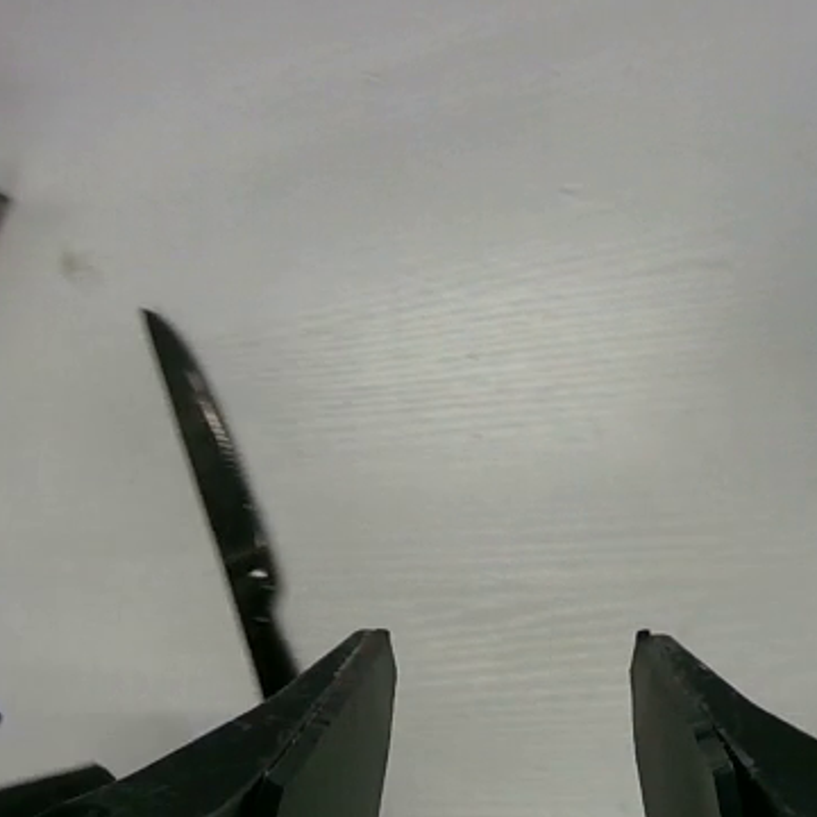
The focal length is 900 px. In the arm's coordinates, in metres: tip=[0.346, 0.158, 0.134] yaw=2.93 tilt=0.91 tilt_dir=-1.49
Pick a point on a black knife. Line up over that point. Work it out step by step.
Black knife: pixel (230, 507)
Spot straight below the gripper: (662, 596)
Error right in the picture ≈ -0.157 m
Error up in the picture ≈ 0.030 m
Picture right, in the arm's axes = (cos(yaw), sin(yaw)) = (cos(2.93), sin(2.93)) = (-0.978, 0.210)
Picture up, in the arm's axes = (-sin(yaw), cos(yaw)) = (-0.210, -0.978)
Move = error right · picture right + error up · picture up = -0.157 · (-0.978, 0.210) + 0.030 · (-0.210, -0.978) = (0.147, -0.062) m
Target = tip + move = (0.346, 0.158) + (0.147, -0.062) = (0.493, 0.096) m
Length of the move = √(0.147² + (-0.062)²) = 0.160 m
Lined up to begin with (within 0.02 m)? 0.160 ≥ 0.02, so no
